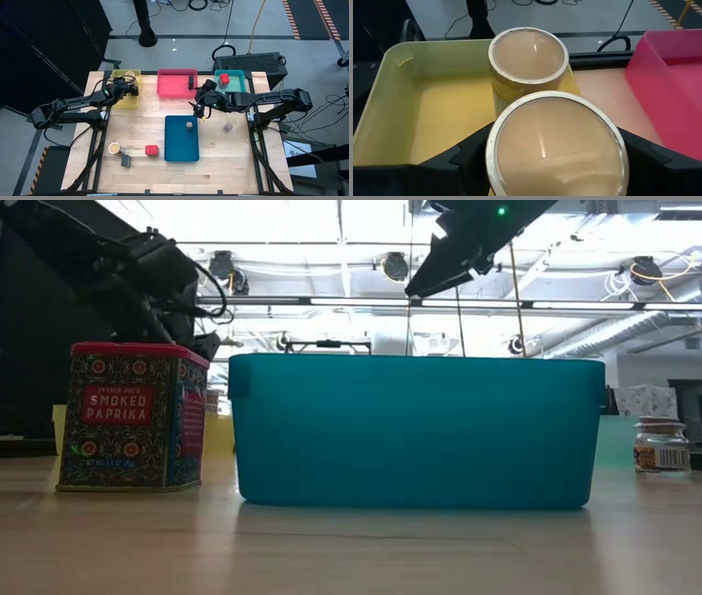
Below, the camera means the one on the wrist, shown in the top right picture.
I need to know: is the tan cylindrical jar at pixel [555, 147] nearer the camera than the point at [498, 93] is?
Yep
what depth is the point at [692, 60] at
30.0 centimetres
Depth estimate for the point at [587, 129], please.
8.3 centimetres
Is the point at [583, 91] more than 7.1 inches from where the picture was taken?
Yep
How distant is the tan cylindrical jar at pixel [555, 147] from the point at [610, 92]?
21.0 centimetres
